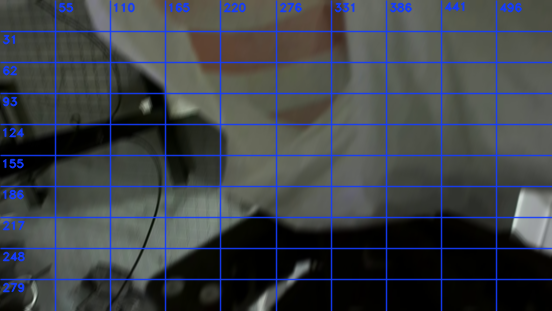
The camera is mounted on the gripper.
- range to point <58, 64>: 133 cm
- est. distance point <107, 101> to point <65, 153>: 69 cm
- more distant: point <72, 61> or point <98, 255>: point <98, 255>
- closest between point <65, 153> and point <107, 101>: point <65, 153>
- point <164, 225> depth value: 144 cm
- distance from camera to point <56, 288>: 163 cm
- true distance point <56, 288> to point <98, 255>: 35 cm
